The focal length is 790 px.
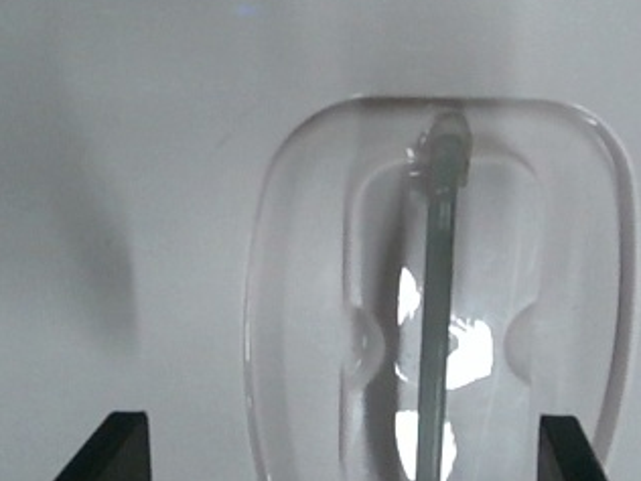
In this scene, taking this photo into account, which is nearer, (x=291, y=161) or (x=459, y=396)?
(x=291, y=161)

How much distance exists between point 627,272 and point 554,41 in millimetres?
63

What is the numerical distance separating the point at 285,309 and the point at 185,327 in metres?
0.024

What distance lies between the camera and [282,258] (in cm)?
19.2

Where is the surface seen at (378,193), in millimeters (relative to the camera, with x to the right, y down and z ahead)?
(14, -11, 186)

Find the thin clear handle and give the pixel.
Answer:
(437,368)

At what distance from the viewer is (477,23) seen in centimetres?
17.4

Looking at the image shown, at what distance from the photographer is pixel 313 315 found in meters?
0.197

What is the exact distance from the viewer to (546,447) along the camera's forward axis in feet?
0.473

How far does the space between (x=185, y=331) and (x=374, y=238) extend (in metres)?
0.051

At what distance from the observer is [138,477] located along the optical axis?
0.158 m

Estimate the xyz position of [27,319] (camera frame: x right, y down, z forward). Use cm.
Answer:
(-6.8, 1.8, 19.3)

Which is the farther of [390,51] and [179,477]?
[179,477]

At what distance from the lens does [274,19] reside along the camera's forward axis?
172 millimetres

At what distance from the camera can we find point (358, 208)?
0.616 feet

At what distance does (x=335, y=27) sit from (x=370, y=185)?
3.8 cm

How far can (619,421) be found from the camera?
0.689 feet
